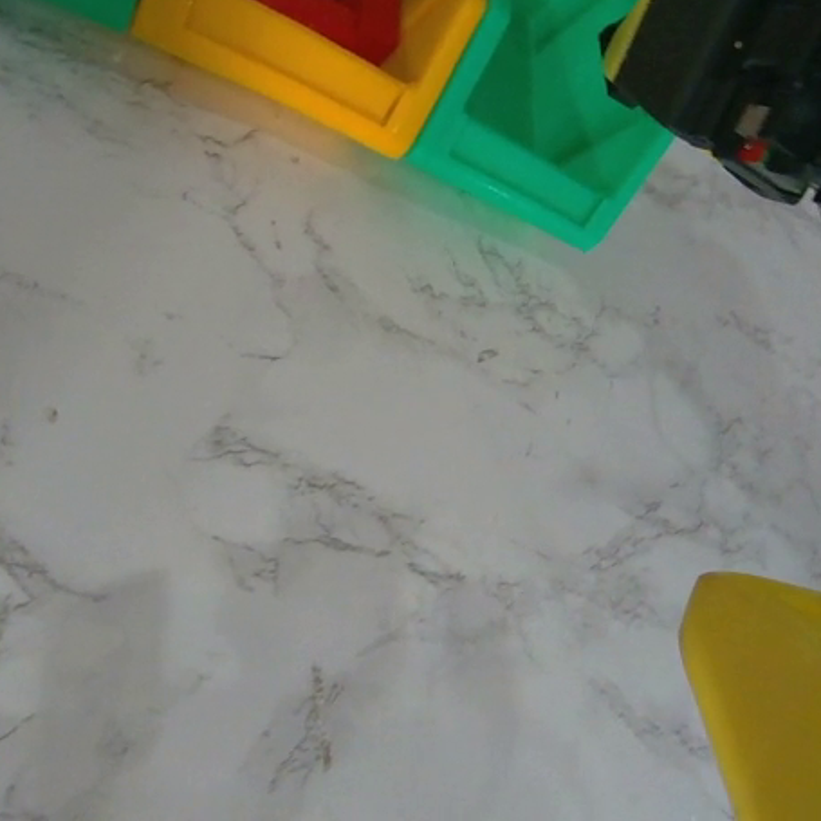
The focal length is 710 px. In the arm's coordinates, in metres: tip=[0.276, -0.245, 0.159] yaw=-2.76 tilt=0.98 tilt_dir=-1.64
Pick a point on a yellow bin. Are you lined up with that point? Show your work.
Yellow bin: pixel (192, 17)
Where the gripper would land if lowered straight down: (64, 612)
Offset right in the picture: about 0.009 m
Offset up in the picture: about 0.202 m
Picture right, in the arm's axes = (cos(yaw), sin(yaw)) = (cos(-2.76), sin(-2.76)) = (-0.928, -0.372)
Picture up, in the arm's axes = (-sin(yaw), cos(yaw)) = (0.372, -0.928)
Move = offset right * picture right + offset up * picture up = 0.009 * (-0.928, -0.372) + 0.202 * (0.372, -0.928) = (0.067, -0.191) m
Target = tip + move = (0.276, -0.245) + (0.067, -0.191) = (0.343, -0.436) m
Distance to move = sqrt(0.067^2 + (-0.191)^2) = 0.202 m
Lined up (within 0.02 m)? 0.202 >= 0.02, so no
